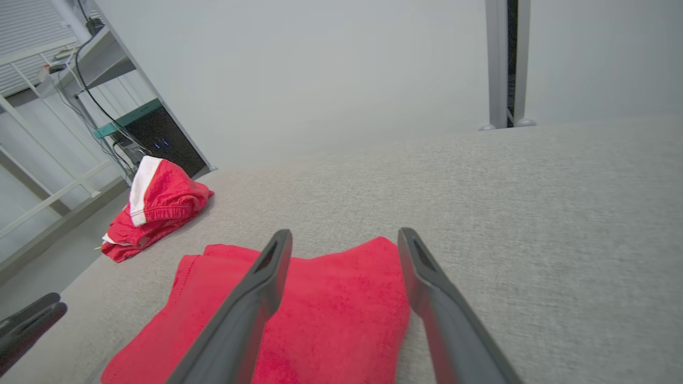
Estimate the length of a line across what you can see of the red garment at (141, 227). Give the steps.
Actual size ~ 16.2 cm
Endpoints: (116, 262), (182, 170)
Size in pixels = sqrt((182 - 116)**2 + (262 - 170)**2) = 113 px
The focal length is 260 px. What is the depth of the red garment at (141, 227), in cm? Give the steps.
Depth = focal length * actual size / size in pixels = 260 * 16.2 / 113 = 37.3 cm
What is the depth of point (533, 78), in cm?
46.9
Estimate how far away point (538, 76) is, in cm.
46.3
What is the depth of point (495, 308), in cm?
14.7
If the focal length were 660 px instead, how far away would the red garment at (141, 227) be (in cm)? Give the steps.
Depth = focal length * actual size / size in pixels = 660 * 16.2 / 113 = 94.6 cm
